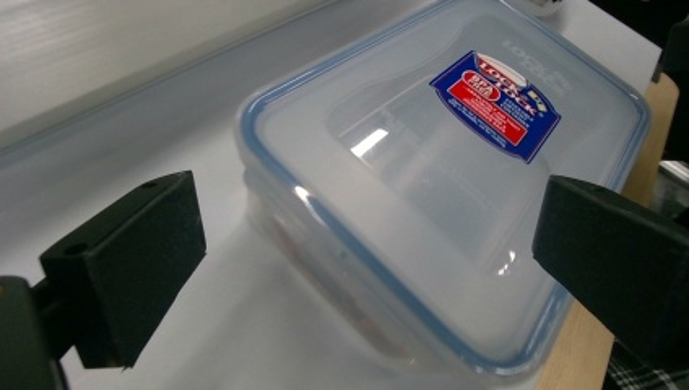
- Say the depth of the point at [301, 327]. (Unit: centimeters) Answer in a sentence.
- The estimated depth of the point at [301, 327] from the camera is 15.6 cm.
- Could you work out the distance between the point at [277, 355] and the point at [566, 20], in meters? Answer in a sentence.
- The distance of the point at [277, 355] from the point at [566, 20] is about 0.438 m.
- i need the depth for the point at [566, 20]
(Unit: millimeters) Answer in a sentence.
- From the viewpoint of this photo, the point at [566, 20] is 379 mm away.
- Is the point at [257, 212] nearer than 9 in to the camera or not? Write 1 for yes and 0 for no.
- 1
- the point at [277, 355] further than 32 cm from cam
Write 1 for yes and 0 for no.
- 0
